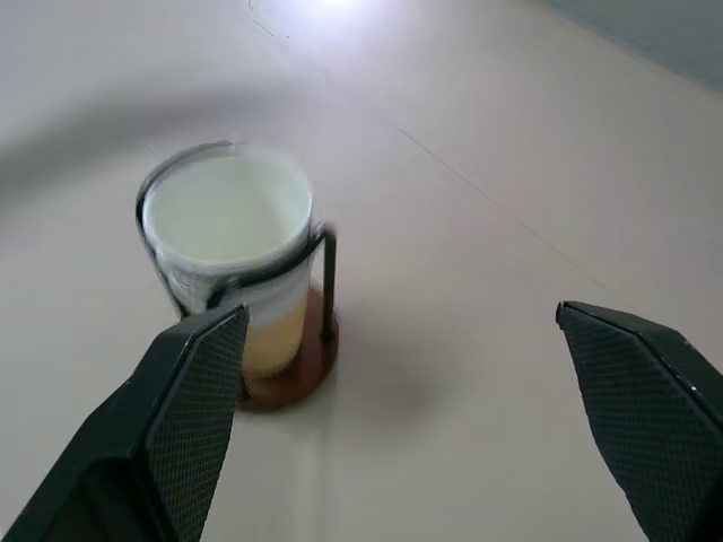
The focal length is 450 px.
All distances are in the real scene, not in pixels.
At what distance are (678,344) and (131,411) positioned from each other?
0.279ft

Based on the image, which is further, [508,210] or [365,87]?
[365,87]

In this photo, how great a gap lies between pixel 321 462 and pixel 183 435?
0.20m

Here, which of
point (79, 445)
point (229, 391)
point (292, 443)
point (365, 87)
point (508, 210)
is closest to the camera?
point (79, 445)

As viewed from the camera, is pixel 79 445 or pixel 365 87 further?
pixel 365 87

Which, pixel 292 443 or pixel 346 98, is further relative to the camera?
pixel 346 98

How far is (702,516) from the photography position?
0.207ft

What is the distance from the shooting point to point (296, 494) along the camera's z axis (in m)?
0.23

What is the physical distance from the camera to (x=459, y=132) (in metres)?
0.44

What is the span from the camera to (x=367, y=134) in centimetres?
43.0

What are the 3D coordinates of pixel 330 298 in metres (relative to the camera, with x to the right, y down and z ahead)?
(-0.014, 0.016, 0.250)

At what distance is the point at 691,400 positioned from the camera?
0.06 meters

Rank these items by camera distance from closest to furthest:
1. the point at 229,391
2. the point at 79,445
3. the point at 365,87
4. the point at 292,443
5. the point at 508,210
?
the point at 79,445, the point at 229,391, the point at 292,443, the point at 508,210, the point at 365,87

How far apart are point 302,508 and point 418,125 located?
0.35m

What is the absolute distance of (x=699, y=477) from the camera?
61 mm

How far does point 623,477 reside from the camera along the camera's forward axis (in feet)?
0.26

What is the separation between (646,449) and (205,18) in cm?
61.5

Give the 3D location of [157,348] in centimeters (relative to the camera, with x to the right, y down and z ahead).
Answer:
(-3.3, 1.3, 7.3)

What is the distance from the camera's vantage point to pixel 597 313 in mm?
90

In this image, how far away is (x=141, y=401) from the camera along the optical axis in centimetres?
6.2

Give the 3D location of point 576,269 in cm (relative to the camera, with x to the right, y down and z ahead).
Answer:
(17.5, -0.1, 35.3)

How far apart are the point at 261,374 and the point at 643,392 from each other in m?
0.22

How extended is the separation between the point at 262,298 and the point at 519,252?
0.24 metres
